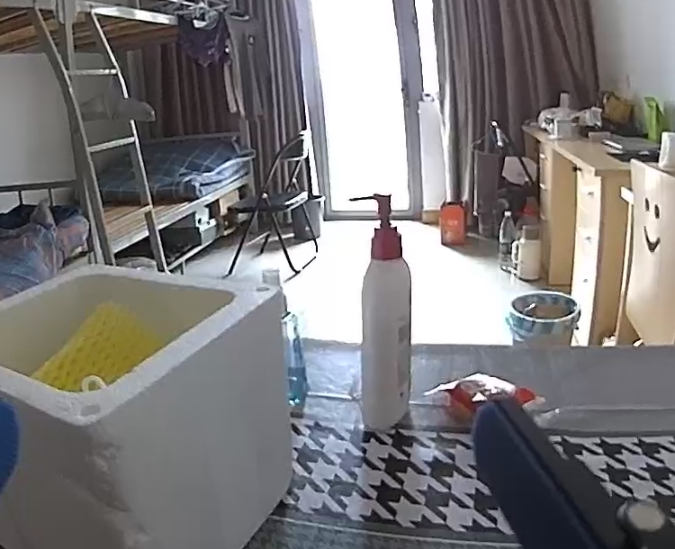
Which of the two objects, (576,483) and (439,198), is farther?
(439,198)

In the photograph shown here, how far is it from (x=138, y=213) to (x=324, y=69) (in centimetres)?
207.7

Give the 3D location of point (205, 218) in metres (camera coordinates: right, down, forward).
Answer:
(-0.831, -0.355, 3.415)

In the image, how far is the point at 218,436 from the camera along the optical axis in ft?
0.95

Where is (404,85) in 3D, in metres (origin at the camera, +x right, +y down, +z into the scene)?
(0.517, -1.354, 3.845)

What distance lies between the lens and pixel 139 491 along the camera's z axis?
0.751ft

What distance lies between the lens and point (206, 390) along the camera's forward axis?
27.6cm

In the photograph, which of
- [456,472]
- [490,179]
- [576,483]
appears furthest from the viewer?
[490,179]

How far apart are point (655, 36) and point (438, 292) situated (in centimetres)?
170.5

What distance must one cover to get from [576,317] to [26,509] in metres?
1.76

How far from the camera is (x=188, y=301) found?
36.0 cm

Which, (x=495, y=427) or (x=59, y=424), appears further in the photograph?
(x=59, y=424)

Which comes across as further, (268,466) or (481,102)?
(481,102)

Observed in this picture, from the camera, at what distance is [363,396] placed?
0.46m

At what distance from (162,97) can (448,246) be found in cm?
244.4

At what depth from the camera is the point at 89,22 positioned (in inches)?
82.53

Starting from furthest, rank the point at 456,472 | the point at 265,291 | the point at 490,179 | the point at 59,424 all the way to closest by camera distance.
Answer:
the point at 490,179
the point at 456,472
the point at 265,291
the point at 59,424

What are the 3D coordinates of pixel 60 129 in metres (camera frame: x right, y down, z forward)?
(-1.773, -0.940, 3.164)

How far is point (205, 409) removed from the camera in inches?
10.85

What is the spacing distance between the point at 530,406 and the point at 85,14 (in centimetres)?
227.7

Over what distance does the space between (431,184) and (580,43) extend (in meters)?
1.52

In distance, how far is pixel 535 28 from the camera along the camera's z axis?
10.960 feet

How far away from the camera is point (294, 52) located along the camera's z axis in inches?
145.62
